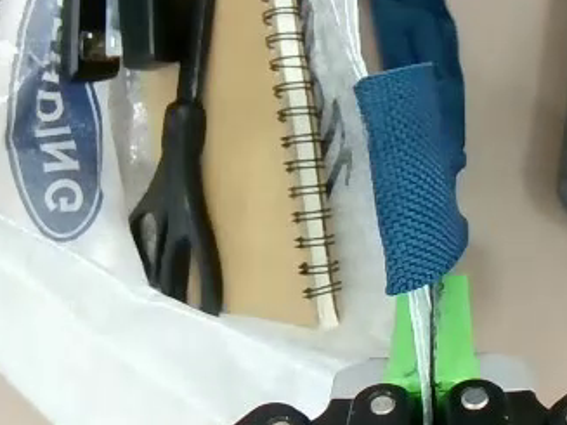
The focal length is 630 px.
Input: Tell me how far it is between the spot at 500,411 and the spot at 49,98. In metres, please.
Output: 0.316m.
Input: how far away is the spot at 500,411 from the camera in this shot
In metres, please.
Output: 0.097m.
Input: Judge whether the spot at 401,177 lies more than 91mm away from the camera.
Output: Yep.
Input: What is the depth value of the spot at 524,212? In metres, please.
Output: 0.310m.
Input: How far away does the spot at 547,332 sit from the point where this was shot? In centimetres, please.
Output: 31.3cm.
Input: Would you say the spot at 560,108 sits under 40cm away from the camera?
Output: Yep.
